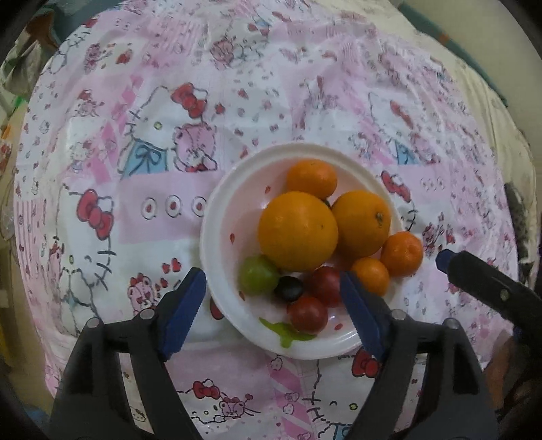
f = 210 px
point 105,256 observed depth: 132 mm
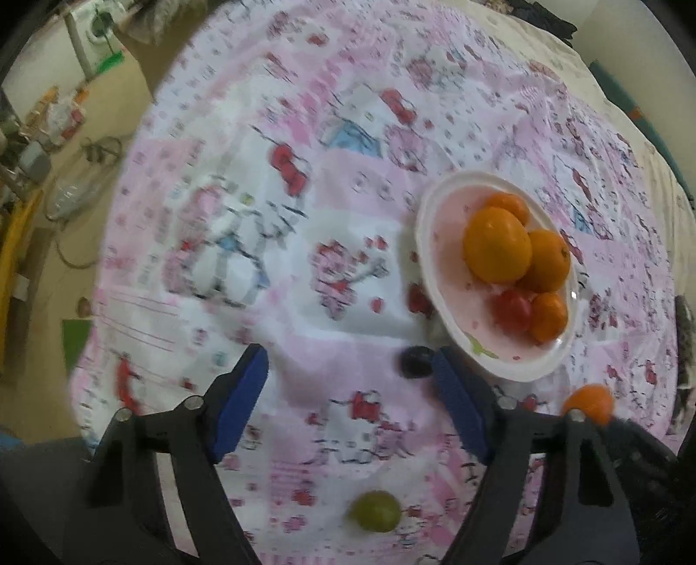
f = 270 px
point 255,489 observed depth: 121 mm
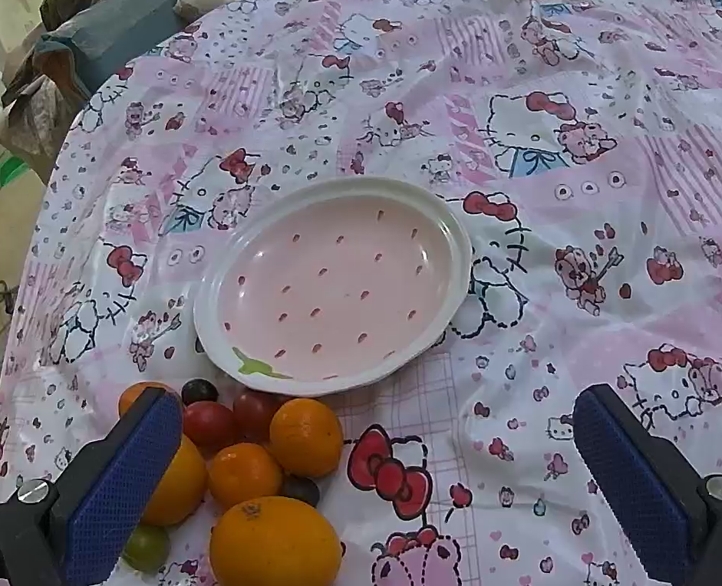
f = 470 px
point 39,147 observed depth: 752 mm
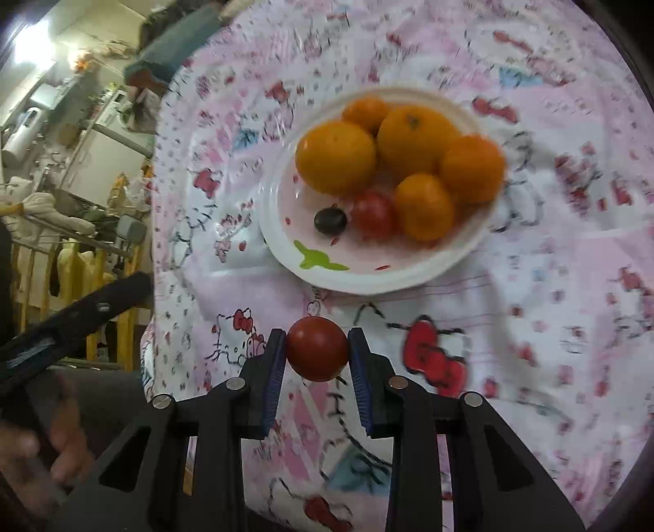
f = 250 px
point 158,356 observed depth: 251 mm
